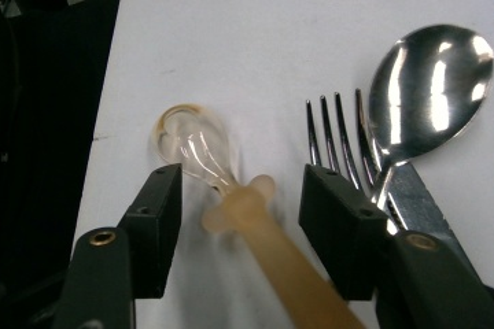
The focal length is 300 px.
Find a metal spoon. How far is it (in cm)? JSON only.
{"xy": [430, 88], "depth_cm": 11.4}
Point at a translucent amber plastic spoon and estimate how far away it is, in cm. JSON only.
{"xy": [244, 220], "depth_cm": 8.8}
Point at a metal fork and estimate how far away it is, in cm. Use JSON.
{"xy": [330, 136], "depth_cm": 12.0}
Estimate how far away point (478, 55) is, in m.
0.11
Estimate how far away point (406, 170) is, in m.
0.10
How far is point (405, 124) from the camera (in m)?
0.11
